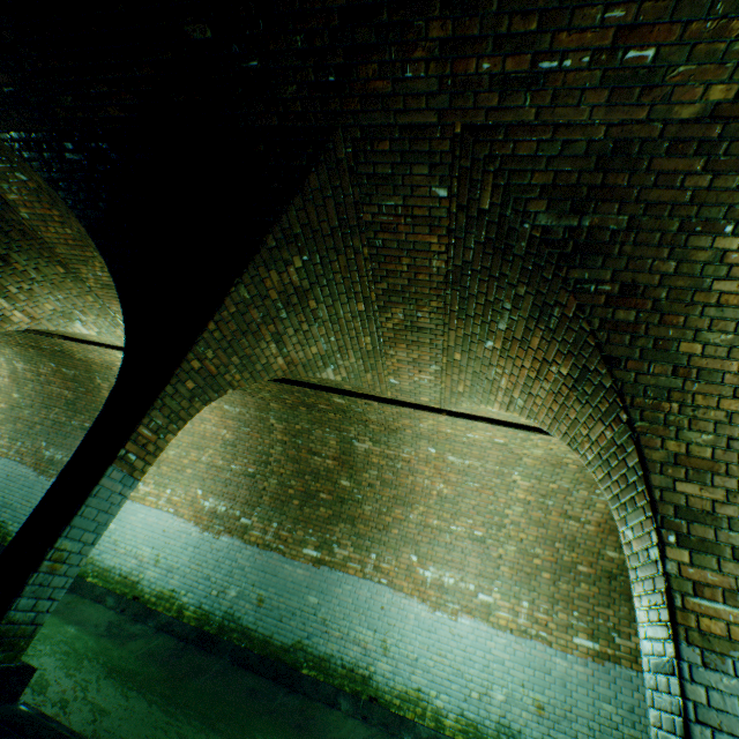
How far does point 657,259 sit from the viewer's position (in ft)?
8.79

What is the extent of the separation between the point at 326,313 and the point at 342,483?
4.50 meters

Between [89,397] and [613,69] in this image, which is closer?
[613,69]

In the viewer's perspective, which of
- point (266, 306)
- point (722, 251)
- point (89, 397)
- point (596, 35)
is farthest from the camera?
point (89, 397)

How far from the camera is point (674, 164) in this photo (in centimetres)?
241

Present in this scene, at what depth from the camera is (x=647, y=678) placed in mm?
2471

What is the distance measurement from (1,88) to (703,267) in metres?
6.07

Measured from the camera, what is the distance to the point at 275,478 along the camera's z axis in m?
8.20

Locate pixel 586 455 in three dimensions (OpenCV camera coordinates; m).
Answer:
(2.08, 0.83, 3.55)

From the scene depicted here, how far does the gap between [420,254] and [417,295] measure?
1.80 feet

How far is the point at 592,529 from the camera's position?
21.4ft

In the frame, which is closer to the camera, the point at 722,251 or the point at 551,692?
the point at 722,251

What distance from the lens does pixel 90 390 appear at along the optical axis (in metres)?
9.62

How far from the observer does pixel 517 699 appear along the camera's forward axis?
585 centimetres

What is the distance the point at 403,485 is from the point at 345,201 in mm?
5682

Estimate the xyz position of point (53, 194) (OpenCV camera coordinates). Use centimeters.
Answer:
(-374, -207, 438)

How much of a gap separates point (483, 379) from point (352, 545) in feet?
15.4

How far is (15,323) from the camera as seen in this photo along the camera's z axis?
6.32 metres

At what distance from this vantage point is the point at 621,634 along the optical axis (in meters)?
6.10

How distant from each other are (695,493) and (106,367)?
1081cm

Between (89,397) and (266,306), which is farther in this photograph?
(89,397)

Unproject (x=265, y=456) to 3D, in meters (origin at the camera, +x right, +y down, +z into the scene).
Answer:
(-2.35, 1.96, 8.30)

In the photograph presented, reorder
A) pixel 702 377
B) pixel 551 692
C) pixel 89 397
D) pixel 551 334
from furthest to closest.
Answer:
pixel 89 397 → pixel 551 692 → pixel 551 334 → pixel 702 377
